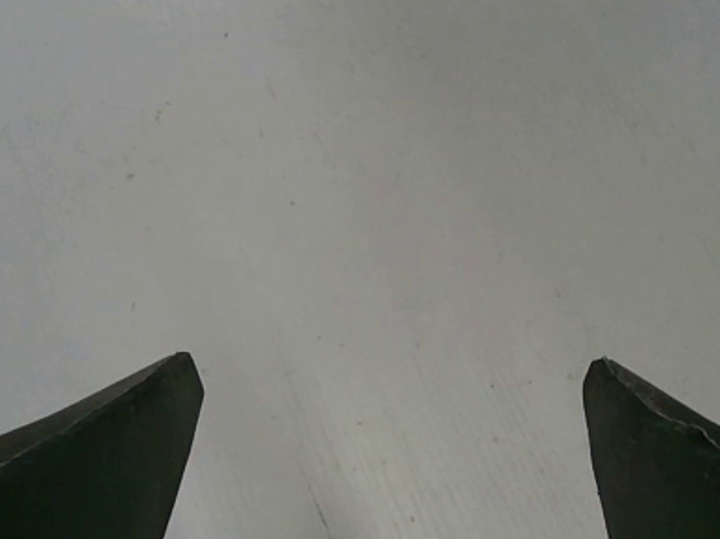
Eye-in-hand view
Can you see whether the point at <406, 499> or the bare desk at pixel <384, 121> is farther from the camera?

The bare desk at pixel <384, 121>.

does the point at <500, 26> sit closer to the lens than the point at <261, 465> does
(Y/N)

N.

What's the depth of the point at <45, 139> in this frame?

About 33.4 centimeters.

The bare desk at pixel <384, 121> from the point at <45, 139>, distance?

About 15.4 centimeters.

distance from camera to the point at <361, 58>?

About 37.4 centimeters.

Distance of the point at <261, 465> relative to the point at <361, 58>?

About 20.7 centimeters.

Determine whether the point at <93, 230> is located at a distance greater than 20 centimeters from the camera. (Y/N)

Y.

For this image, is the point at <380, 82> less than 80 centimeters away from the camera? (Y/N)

Y.

